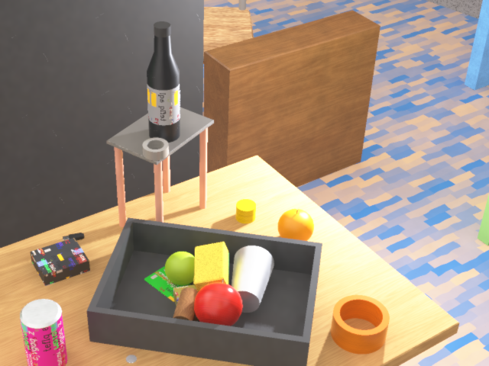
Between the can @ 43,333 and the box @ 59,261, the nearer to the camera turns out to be the can.
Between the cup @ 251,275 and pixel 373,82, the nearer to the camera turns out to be the cup @ 251,275.
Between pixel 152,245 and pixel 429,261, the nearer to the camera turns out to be pixel 152,245.
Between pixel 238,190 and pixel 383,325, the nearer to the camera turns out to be pixel 383,325.
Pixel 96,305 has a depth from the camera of 4.7 ft.
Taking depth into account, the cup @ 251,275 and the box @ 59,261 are 1.2 ft apart.
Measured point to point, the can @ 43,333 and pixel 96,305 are 0.4 ft apart.
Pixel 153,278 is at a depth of 5.3 ft.
